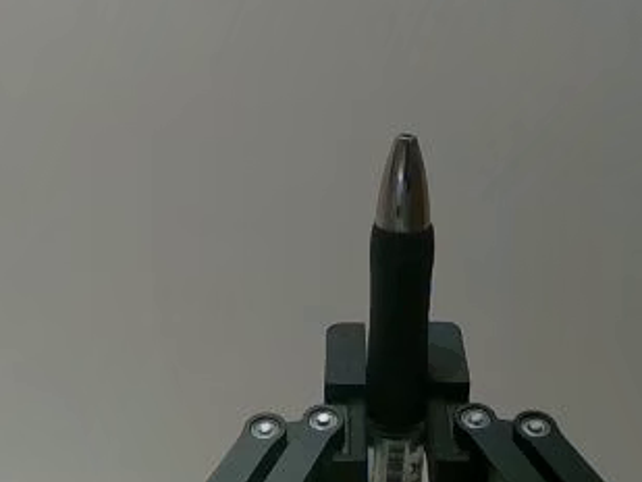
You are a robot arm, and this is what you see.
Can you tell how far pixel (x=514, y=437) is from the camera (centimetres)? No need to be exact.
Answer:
15 cm
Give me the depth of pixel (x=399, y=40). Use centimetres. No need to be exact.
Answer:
32 cm
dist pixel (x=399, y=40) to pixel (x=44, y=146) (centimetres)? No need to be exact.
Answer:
19 cm
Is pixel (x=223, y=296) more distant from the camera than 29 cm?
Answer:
yes
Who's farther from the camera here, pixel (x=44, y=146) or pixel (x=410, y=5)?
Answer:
pixel (x=44, y=146)
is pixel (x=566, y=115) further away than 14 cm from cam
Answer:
yes
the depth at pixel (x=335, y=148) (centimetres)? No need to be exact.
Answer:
35 cm
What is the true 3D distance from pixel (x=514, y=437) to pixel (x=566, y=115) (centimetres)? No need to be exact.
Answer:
19 cm
